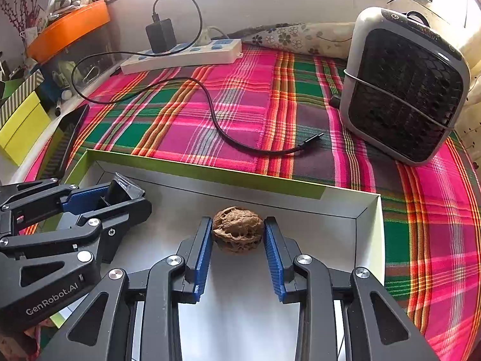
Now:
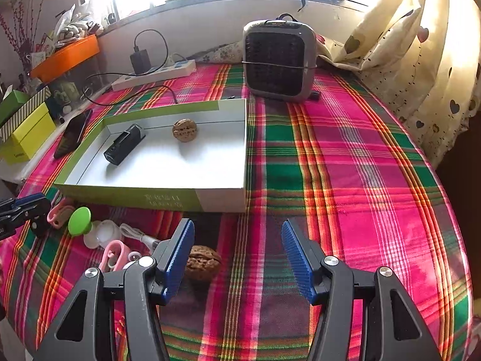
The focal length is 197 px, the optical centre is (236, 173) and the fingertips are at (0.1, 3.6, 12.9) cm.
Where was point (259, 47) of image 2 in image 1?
[386, 61]
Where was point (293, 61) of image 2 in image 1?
[435, 110]
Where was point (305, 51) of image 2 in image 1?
[459, 103]
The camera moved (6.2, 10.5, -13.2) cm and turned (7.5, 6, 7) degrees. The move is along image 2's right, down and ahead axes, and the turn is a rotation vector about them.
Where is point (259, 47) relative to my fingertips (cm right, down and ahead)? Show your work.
Match in image 1: (386, 61)
Lens distortion: too large to triangulate
Estimated depth ≈ 25.0 cm
Right of the camera ≈ 3.5 cm
Down from the camera ≈ -18.9 cm
From the fingertips = (right, down, depth) - fingertips = (3.5, -18.9, 25.0) - (0.1, 3.6, 12.9) = (3.4, -22.5, 12.1) cm
Between the fingers? no
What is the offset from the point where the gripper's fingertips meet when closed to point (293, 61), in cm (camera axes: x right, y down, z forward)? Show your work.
Match in image 1: (435, 110)
Lens distortion: too large to triangulate
Estimated depth ≈ 23.9 cm
Right of the camera ≈ 8.1 cm
Down from the camera ≈ -16.0 cm
From the fingertips = (right, down, depth) - fingertips = (8.1, -16.0, 23.9) - (0.1, 3.6, 12.9) = (8.0, -19.6, 11.0) cm
Between the fingers? no
